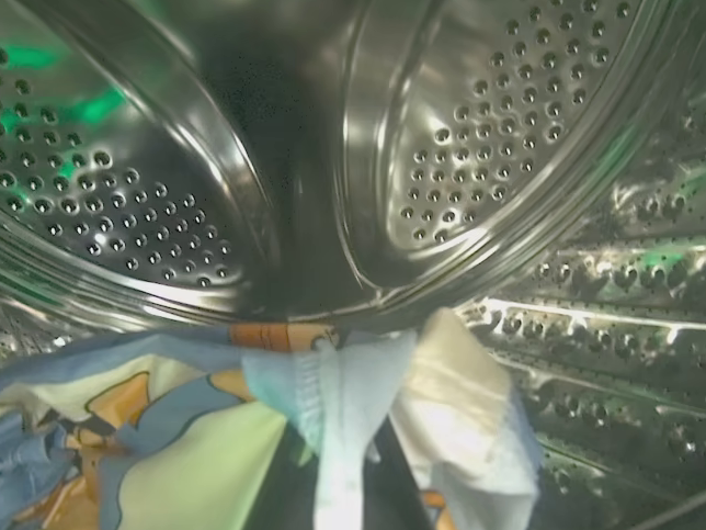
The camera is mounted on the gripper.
Operator: From this vantage point, how far off is the point at (588, 125) (mm)? Tell me briefly.
Robot: Around 360 millimetres.
Operator: Between the point at (72, 7) and the point at (132, 206), what's the distance (mm)? Tell me briefly.
Robot: 120 millimetres or so.
Operator: Guess how far the point at (129, 257) is from the lens. Report lengths in mm. Answer in a sentence.
Robot: The depth is 388 millimetres.
